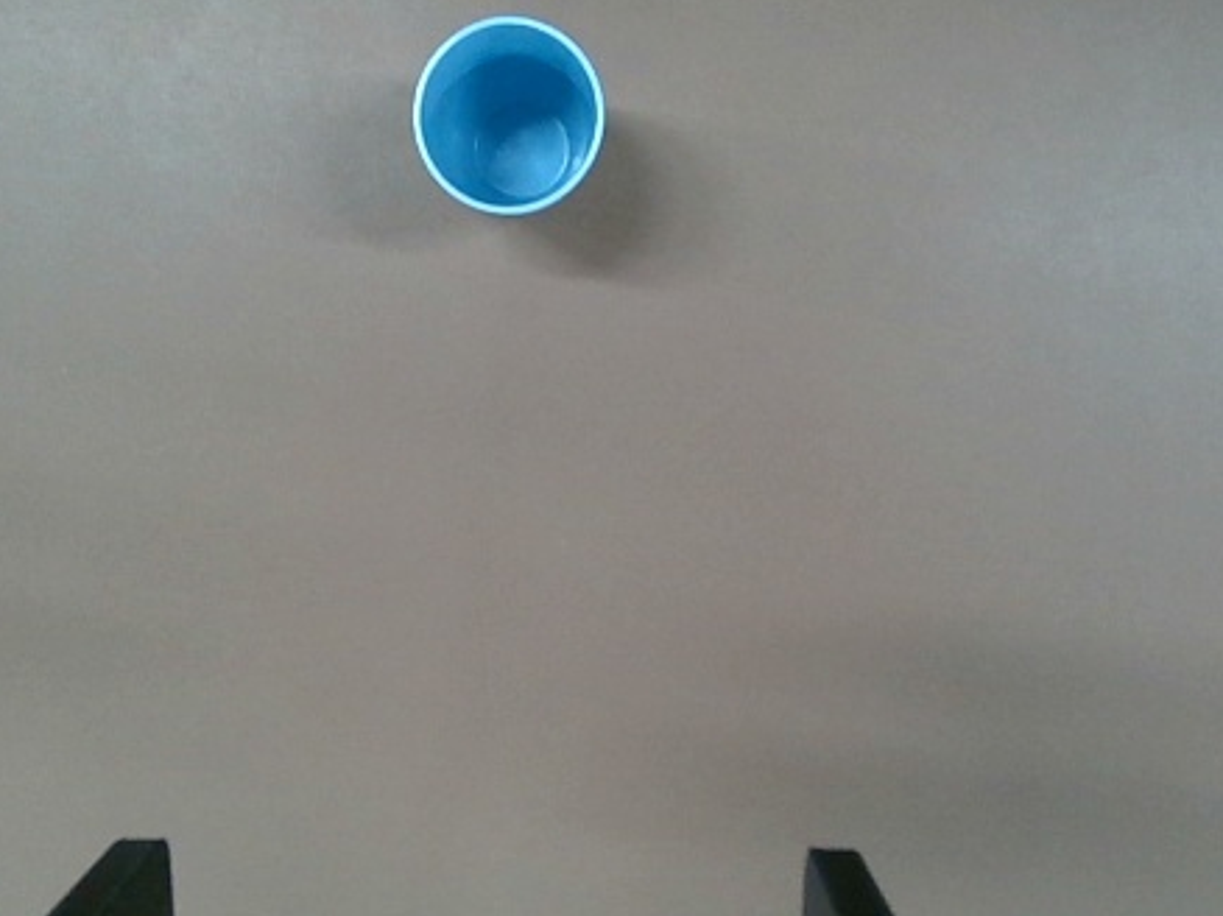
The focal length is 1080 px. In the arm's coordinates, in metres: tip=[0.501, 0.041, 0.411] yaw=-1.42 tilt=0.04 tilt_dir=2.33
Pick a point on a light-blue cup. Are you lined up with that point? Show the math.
Light-blue cup: pixel (509, 107)
Where the gripper would land: (567, 481)
Offset right in the picture ≈ -0.026 m
Offset up in the picture ≈ 0.189 m
Picture right, in the arm's axes = (cos(yaw), sin(yaw)) = (cos(-1.42), sin(-1.42)) = (0.150, -0.989)
Picture up, in the arm's axes = (-sin(yaw), cos(yaw)) = (0.989, 0.150)
Move = offset right * picture right + offset up * picture up = -0.026 * (0.150, -0.989) + 0.189 * (0.989, 0.150) = (0.183, 0.054) m
New position = tip + move = (0.501, 0.041) + (0.183, 0.054) = (0.684, 0.095) m
Distance to move = sqrt(0.183^2 + 0.054^2) = 0.191 m
Lined up (within 0.02 m)? 0.191 >= 0.02, so no
